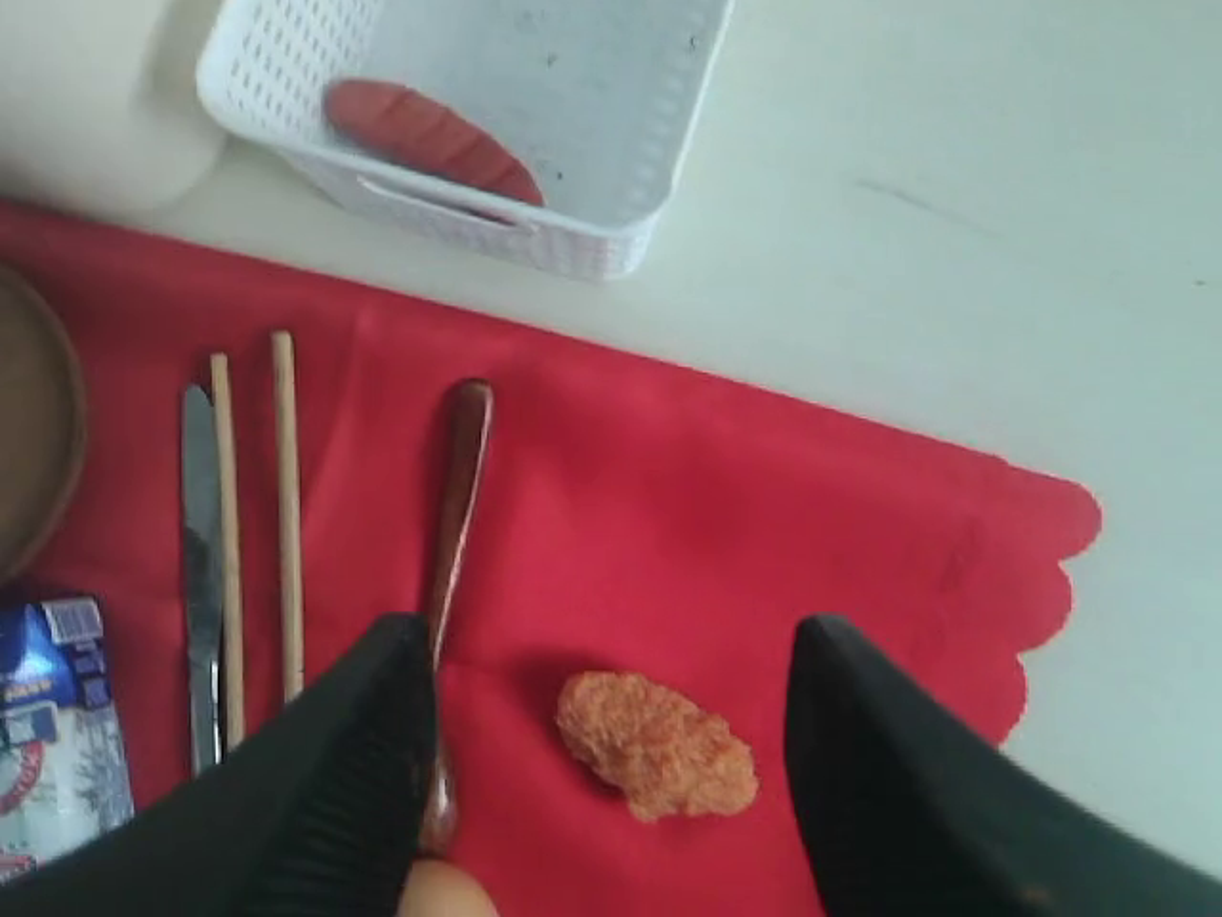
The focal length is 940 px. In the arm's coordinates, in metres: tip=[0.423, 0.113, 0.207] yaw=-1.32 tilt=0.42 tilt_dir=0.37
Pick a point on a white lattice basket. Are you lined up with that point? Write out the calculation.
White lattice basket: at (587, 86)
Where the gripper would land: (630, 555)
Gap right in the image ~ -0.020 m
Gap up in the image ~ 0.180 m
Image right, in the arm's axes = (cos(yaw), sin(yaw)) = (cos(-1.32), sin(-1.32)) = (0.248, -0.969)
Image up, in the arm's axes = (-sin(yaw), cos(yaw)) = (0.969, 0.248)
Move = gap right * image right + gap up * image up = -0.020 * (0.248, -0.969) + 0.180 * (0.969, 0.248) = (0.169, 0.064) m
New position = tip + move = (0.423, 0.113) + (0.169, 0.064) = (0.592, 0.177) m
Distance to move = sqrt(0.169**2 + 0.064**2) = 0.181 m
Lined up (within 0.02 m)? 0.181 >= 0.02, so no
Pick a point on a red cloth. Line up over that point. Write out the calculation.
Red cloth: at (673, 514)
Where the gripper would land: (630, 555)
Gap right in the image ~ 0.015 m
Gap up in the image ~ 0.016 m
Image right, in the arm's axes = (cos(yaw), sin(yaw)) = (cos(-1.32), sin(-1.32)) = (0.248, -0.969)
Image up, in the arm's axes = (-sin(yaw), cos(yaw)) = (0.969, 0.248)
Move = gap right * image right + gap up * image up = 0.015 * (0.248, -0.969) + 0.016 * (0.969, 0.248) = (0.019, -0.011) m
New position = tip + move = (0.423, 0.113) + (0.019, -0.011) = (0.442, 0.102) m
Distance to move = sqrt(0.019**2 + (-0.011)**2) = 0.022 m
Lined up before moving (within 0.02 m)? 0.022 >= 0.02, so no
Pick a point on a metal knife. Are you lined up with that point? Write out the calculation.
Metal knife: at (201, 469)
Where the gripper would land: (630, 555)
Gap right in the image ~ -0.158 m
Gap up in the image ~ 0.029 m
Image right, in the arm's axes = (cos(yaw), sin(yaw)) = (cos(-1.32), sin(-1.32)) = (0.248, -0.969)
Image up, in the arm's axes = (-sin(yaw), cos(yaw)) = (0.969, 0.248)
Move = gap right * image right + gap up * image up = -0.158 * (0.248, -0.969) + 0.029 * (0.969, 0.248) = (-0.011, 0.160) m
New position = tip + move = (0.423, 0.113) + (-0.011, 0.160) = (0.412, 0.273) m
Distance to move = sqrt((-0.011)**2 + 0.160**2) = 0.160 m
Lined up (within 0.02 m)? 0.160 >= 0.02, so no
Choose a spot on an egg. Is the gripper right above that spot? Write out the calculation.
Egg: at (440, 889)
Where the gripper would land: (630, 555)
Gap right in the image ~ -0.059 m
Gap up in the image ~ -0.104 m
Image right, in the arm's axes = (cos(yaw), sin(yaw)) = (cos(-1.32), sin(-1.32)) = (0.248, -0.969)
Image up, in the arm's axes = (-sin(yaw), cos(yaw)) = (0.969, 0.248)
Move = gap right * image right + gap up * image up = -0.059 * (0.248, -0.969) + (-0.104) * (0.969, 0.248) = (-0.115, 0.031) m
New position = tip + move = (0.423, 0.113) + (-0.115, 0.031) = (0.308, 0.144) m
Distance to move = sqrt((-0.115)**2 + 0.031**2) = 0.119 m
Lined up (within 0.02 m)? 0.119 >= 0.02, so no
